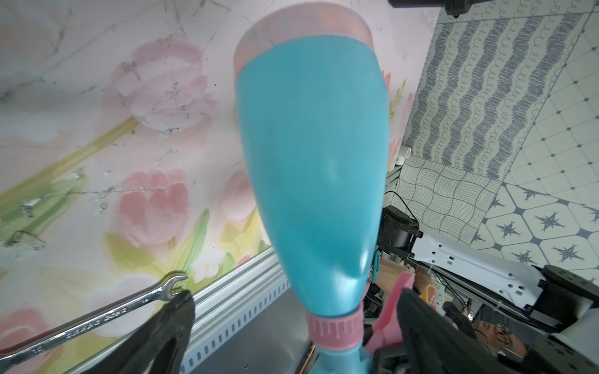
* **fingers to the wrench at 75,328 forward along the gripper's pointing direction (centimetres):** 4.4
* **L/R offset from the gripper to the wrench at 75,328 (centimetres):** left 18.5
